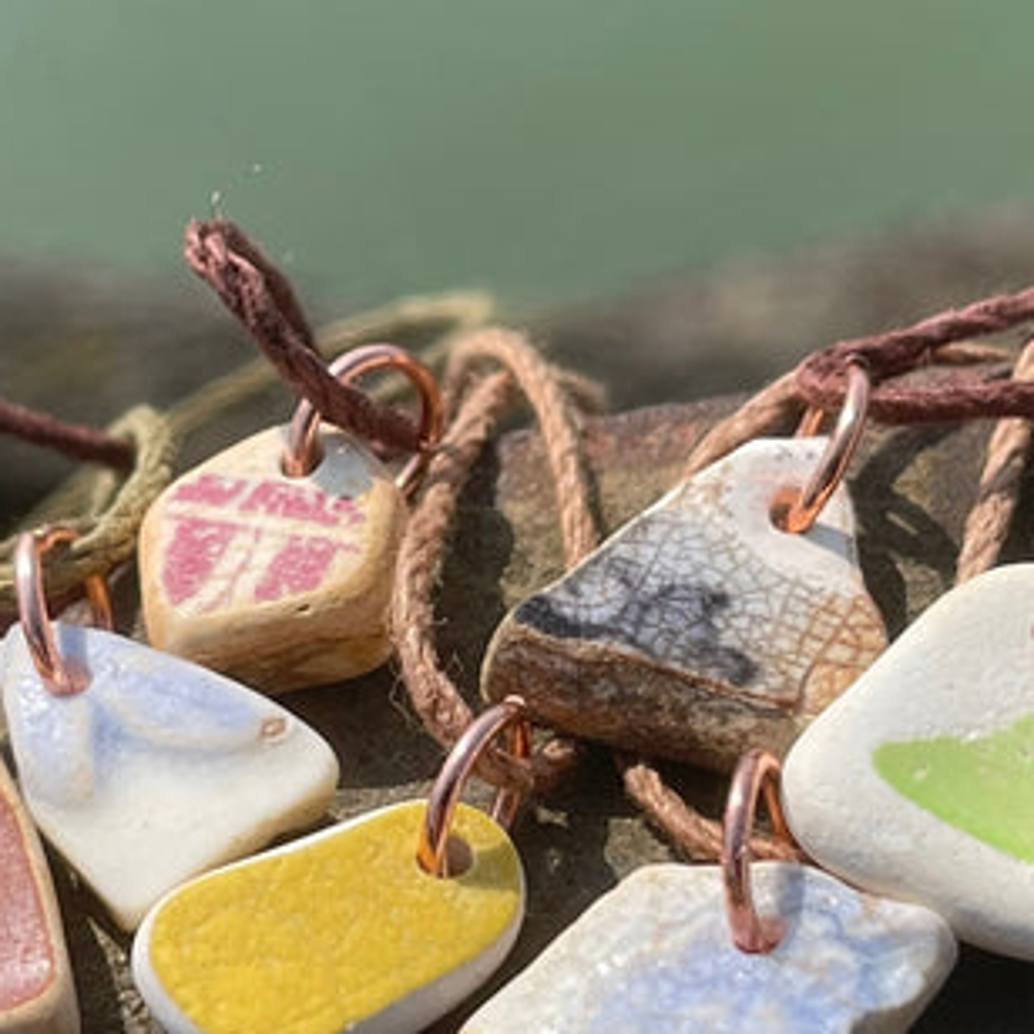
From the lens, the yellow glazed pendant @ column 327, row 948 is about 152 mm away.
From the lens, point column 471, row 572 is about 185 mm away.
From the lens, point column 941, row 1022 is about 152 mm away.
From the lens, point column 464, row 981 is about 152 mm away.
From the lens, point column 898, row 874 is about 151 mm away.
